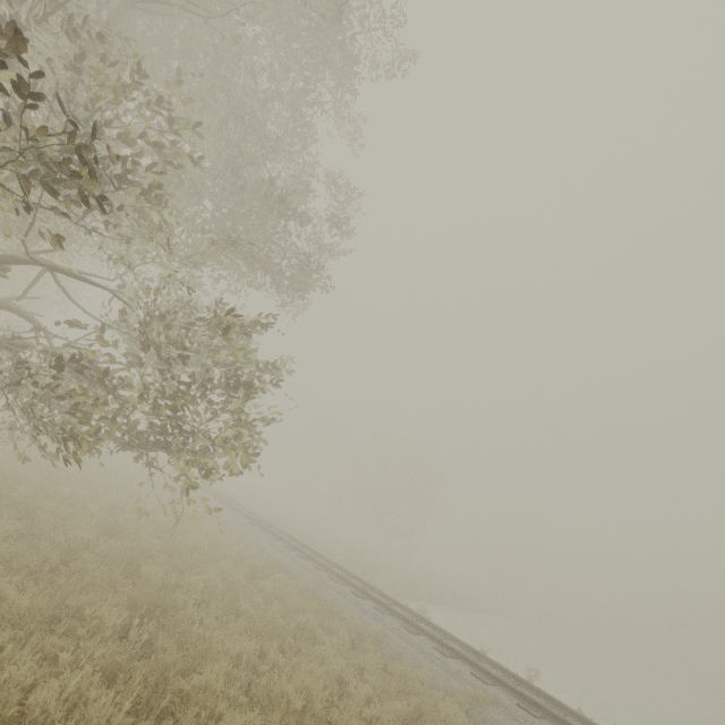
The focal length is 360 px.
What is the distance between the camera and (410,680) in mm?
8047

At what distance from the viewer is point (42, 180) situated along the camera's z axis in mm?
3133

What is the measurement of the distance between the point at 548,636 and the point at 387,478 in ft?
83.2

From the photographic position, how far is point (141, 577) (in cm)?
795

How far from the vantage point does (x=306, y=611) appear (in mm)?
9773

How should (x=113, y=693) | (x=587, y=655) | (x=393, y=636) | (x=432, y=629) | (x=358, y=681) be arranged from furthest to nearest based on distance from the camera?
(x=587, y=655)
(x=432, y=629)
(x=393, y=636)
(x=358, y=681)
(x=113, y=693)

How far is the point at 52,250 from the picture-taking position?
20.7 feet

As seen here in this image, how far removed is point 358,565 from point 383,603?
10660mm

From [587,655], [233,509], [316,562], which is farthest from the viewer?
[587,655]

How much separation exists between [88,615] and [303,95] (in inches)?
487

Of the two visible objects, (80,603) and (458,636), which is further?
(458,636)

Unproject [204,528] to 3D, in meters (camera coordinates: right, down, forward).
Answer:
(-6.74, 7.08, 15.47)

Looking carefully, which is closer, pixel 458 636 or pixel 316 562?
pixel 316 562

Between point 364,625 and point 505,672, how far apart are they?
4.38 metres

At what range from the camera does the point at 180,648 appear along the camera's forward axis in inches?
216

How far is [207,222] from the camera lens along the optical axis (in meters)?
10.3

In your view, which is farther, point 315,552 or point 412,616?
point 315,552

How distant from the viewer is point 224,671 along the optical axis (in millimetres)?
5566

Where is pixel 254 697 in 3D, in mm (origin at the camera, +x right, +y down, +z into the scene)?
(-1686, 5216, 5648)

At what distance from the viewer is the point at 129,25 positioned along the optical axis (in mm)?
8531
